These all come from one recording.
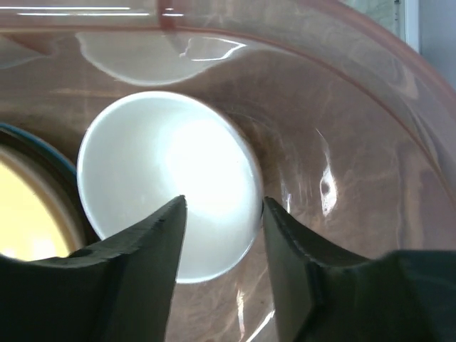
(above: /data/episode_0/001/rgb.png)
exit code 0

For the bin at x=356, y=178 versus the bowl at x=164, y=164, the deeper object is the bin.
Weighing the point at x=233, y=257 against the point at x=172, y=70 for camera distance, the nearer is the point at x=233, y=257.
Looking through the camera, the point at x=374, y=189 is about 232 mm away.
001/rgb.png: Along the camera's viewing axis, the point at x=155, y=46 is 214 mm out.
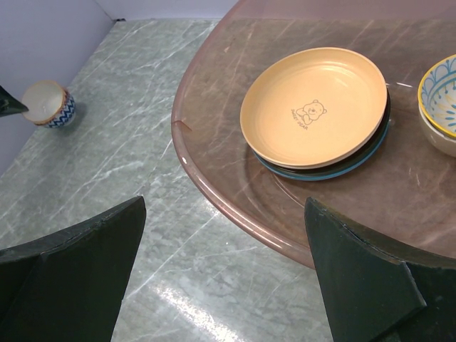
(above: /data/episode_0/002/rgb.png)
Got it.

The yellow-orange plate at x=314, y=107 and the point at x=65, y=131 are 642 mm apart.
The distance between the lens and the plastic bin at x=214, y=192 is 264 mm.
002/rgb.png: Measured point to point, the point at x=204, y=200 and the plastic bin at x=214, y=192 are 202 mm apart.
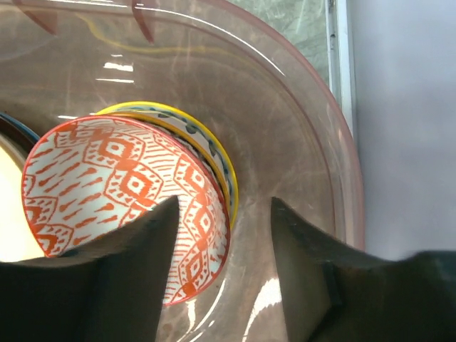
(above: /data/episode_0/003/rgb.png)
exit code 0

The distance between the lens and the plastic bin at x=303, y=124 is 268 mm.
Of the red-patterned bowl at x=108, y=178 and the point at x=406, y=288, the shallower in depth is the point at x=406, y=288.
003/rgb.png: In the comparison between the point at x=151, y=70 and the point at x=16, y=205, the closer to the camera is the point at x=16, y=205.
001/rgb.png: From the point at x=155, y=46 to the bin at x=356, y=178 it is 191 mm.
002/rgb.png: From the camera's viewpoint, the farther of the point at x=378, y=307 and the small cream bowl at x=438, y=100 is the small cream bowl at x=438, y=100.
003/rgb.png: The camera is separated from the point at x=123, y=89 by 256 mm.
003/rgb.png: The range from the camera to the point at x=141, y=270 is 92 mm.
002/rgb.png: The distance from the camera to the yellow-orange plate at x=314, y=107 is 407 mm.
